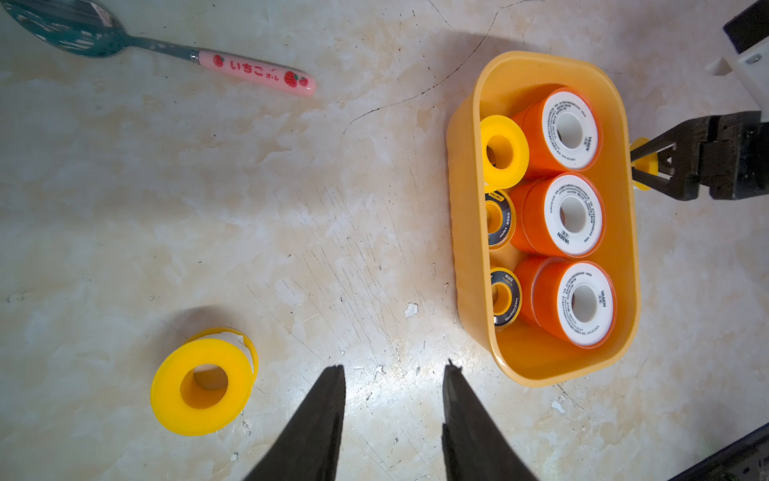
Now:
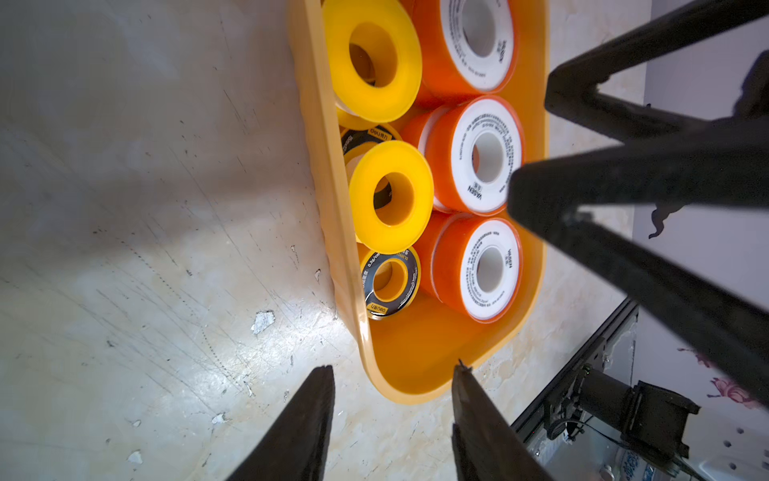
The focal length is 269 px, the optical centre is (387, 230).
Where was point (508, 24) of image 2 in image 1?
[593, 127]
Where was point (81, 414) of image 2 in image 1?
[323, 335]
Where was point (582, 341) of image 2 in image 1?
[720, 442]
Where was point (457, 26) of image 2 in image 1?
[554, 132]
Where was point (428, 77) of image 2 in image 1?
[532, 162]
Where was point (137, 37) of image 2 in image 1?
[379, 147]
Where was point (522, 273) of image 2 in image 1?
[617, 315]
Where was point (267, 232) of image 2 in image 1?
[421, 252]
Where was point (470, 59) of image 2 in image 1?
[563, 150]
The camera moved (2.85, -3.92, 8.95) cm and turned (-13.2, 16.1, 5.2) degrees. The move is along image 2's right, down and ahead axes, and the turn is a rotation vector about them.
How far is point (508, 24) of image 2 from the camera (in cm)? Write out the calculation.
Same point in image 1: (593, 127)
Lens distortion: small, but non-square pixels can throw off triangulation
Estimated depth ≈ 16.8 cm
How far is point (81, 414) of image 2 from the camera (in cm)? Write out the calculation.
Same point in image 1: (323, 335)
Lens distortion: small, but non-square pixels can throw off triangulation
Estimated depth ≈ 11.9 cm
